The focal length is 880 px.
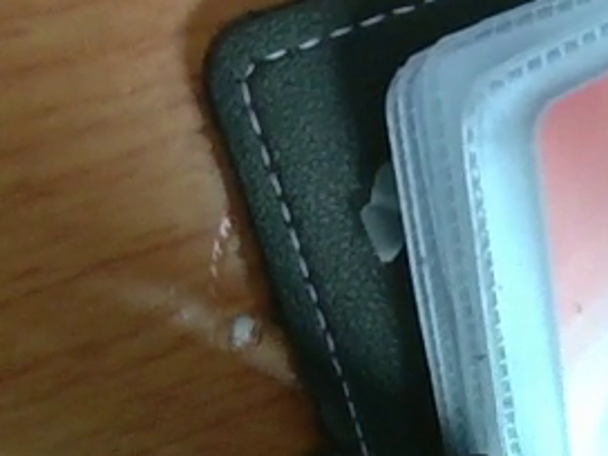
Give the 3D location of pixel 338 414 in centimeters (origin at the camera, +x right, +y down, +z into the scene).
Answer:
(0.4, 1.9, 9.0)

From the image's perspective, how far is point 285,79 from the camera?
0.242ft

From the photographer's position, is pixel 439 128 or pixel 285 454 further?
pixel 285 454

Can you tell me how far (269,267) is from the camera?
0.269 ft

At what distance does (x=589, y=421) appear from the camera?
8.9 cm

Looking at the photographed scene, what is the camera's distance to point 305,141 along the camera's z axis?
7.6 centimetres

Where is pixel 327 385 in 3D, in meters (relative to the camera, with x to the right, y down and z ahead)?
(0.002, 0.016, 0.088)

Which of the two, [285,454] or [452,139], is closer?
[452,139]

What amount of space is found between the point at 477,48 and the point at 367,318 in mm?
29

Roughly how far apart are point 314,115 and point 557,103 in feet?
0.068

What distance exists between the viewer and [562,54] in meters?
0.071

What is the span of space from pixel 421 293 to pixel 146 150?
1.12 inches

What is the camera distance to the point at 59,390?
0.080 meters

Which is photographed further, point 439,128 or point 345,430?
point 345,430

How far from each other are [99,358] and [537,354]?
0.040m

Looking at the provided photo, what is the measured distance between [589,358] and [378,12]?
1.57 inches

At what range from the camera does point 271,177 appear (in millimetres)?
77

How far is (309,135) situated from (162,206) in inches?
0.56

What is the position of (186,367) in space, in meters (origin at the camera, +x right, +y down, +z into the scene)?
(-0.011, 0.013, 0.085)

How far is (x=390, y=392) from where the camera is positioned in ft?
0.296

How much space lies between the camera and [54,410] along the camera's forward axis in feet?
0.264
